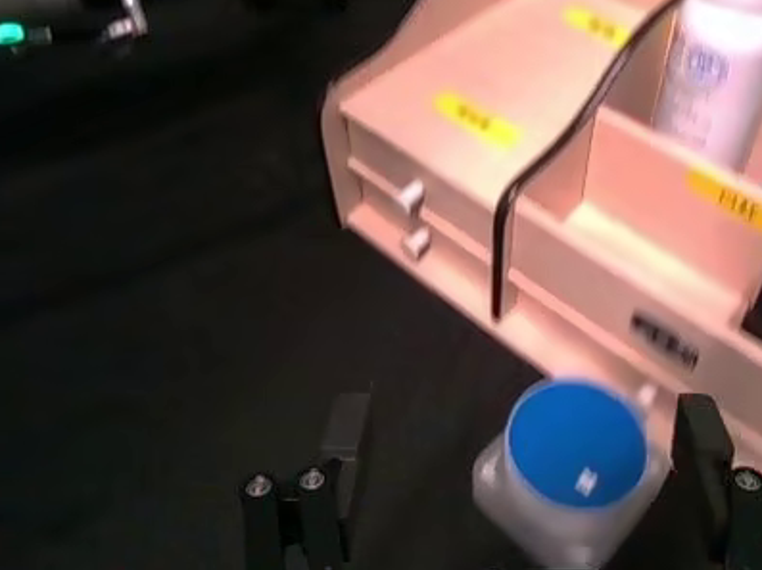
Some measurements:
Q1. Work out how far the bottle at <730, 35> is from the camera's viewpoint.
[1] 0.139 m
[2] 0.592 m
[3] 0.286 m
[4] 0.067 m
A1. [3] 0.286 m

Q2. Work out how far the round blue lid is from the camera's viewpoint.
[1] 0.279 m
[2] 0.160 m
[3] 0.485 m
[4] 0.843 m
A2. [1] 0.279 m

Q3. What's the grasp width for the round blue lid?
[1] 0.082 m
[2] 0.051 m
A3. [2] 0.051 m

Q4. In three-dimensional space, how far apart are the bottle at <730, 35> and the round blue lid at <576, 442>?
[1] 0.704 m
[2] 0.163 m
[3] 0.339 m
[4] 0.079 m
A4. [2] 0.163 m

